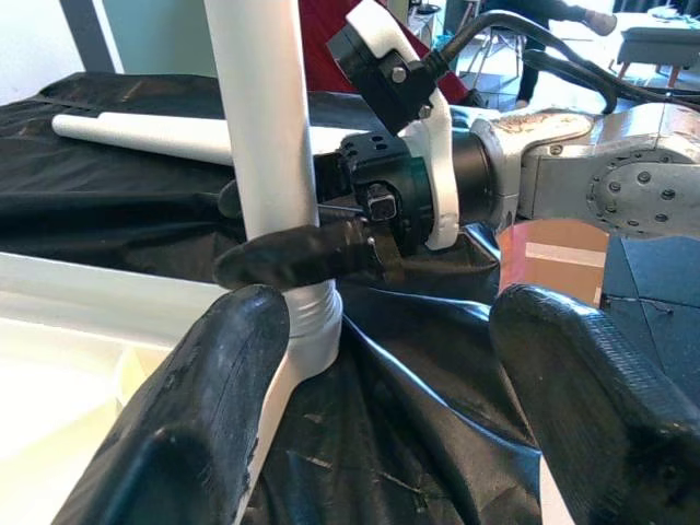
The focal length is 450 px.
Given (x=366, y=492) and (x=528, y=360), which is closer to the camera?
(x=528, y=360)

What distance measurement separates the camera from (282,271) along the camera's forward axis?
0.673 feet

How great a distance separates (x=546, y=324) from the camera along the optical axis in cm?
7.9

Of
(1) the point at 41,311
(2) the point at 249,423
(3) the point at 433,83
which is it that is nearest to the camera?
(2) the point at 249,423

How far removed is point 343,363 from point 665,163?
191 mm

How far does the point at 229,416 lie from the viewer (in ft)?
0.220

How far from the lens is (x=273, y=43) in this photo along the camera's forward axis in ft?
0.563

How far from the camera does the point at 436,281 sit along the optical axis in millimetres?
329

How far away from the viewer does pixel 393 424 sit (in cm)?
23.0

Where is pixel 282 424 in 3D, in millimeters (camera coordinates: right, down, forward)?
(-37, 84, 231)

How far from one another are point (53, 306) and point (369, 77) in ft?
0.755

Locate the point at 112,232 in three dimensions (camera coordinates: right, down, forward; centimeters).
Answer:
(-19.6, -2.4, 35.9)

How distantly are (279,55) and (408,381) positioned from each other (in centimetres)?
17.4

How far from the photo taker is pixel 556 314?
0.257ft

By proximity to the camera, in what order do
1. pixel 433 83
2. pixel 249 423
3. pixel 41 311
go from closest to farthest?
pixel 249 423
pixel 433 83
pixel 41 311

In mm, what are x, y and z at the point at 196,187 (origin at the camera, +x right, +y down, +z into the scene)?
(-143, -68, 402)

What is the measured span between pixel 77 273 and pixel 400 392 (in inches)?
7.86

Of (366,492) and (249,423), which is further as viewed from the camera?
(366,492)

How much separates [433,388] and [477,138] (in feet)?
0.447

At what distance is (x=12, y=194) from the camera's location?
34.6cm

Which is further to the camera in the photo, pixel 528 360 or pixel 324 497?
pixel 324 497

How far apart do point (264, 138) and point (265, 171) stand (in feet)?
0.048

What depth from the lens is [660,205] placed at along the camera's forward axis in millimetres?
208
